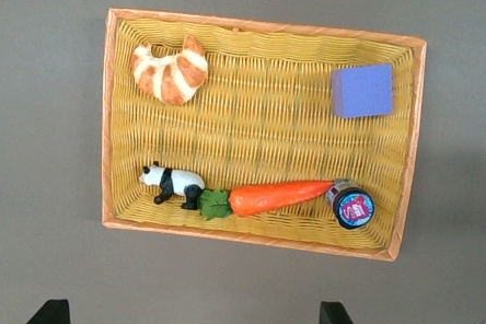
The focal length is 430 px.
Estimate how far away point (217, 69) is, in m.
0.593
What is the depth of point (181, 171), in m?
0.598
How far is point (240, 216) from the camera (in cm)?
59.6
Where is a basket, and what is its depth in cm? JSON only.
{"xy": [259, 124], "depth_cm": 59.9}
